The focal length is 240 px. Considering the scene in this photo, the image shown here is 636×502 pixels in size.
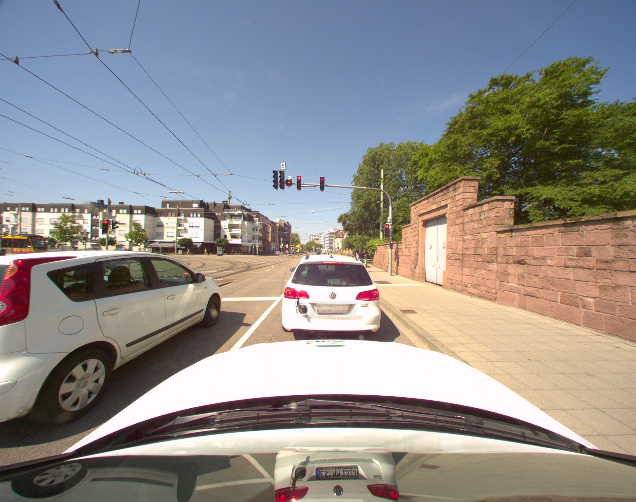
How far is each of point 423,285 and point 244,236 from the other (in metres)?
67.1

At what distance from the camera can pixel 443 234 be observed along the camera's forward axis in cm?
983

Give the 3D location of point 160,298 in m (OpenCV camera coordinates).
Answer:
(-2.25, 0.67, 3.29)

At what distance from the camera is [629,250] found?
363cm

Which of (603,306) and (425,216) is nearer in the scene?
(603,306)

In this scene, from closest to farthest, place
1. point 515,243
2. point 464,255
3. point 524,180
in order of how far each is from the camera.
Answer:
point 515,243
point 464,255
point 524,180

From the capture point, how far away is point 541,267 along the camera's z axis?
5.09 m

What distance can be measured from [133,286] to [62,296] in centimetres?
108

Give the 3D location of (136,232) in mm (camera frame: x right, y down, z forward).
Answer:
(-41870, -3851, 53571)

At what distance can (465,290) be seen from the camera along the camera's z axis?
7747 millimetres

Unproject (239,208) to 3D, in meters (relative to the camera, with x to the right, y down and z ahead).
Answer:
(-25.76, -12.71, 74.08)

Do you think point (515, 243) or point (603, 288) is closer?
point (603, 288)

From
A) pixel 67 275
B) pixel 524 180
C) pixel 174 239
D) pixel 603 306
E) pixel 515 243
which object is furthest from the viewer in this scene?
pixel 174 239

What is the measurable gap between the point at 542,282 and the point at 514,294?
2.75 ft

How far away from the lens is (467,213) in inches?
303

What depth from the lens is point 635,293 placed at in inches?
140

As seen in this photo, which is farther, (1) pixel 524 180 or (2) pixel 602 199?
(1) pixel 524 180

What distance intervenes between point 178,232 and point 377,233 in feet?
180

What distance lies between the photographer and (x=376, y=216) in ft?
86.3

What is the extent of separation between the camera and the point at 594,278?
4113mm

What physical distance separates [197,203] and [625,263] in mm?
77375

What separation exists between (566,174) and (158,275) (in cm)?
1957

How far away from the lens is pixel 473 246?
24.1 ft
